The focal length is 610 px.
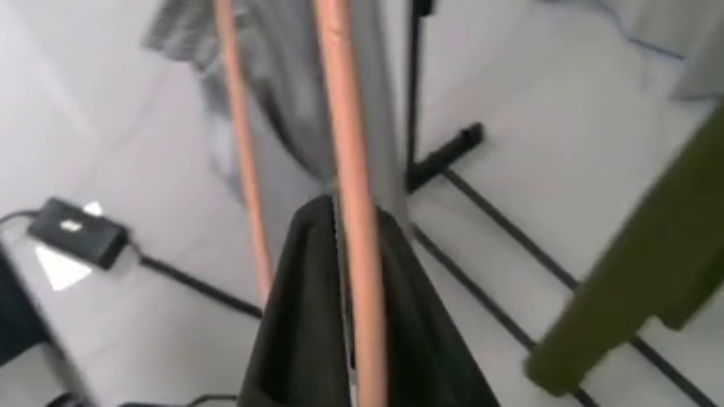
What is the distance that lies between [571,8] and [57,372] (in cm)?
148.8

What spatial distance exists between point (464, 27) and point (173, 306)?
3.179ft

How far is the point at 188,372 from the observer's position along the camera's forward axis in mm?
1100

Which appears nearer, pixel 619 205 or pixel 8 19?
pixel 619 205

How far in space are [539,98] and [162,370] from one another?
1.00m

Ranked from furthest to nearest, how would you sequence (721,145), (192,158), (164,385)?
(192,158) → (164,385) → (721,145)

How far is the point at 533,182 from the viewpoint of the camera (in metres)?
1.31

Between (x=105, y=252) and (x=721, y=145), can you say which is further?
(x=105, y=252)

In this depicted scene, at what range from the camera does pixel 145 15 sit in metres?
1.65

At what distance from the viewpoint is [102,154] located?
1395mm

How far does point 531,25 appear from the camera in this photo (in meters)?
1.55

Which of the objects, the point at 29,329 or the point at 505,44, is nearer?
the point at 29,329

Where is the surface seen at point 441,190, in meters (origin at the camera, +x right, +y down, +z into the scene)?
(0.160, -0.027, 1.310)

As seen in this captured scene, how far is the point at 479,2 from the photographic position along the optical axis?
159.4 cm

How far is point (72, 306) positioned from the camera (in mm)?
1169

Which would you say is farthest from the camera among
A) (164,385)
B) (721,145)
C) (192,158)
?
(192,158)

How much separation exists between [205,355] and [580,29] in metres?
1.15

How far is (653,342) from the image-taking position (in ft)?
3.68

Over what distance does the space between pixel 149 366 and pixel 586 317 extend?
82.4cm

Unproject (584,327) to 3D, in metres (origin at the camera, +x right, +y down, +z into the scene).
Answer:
(0.212, 0.121, 0.614)

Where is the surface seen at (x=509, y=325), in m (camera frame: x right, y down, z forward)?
(0.266, 0.226, 1.153)

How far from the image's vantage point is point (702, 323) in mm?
1142

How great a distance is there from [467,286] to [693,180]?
79.5 cm
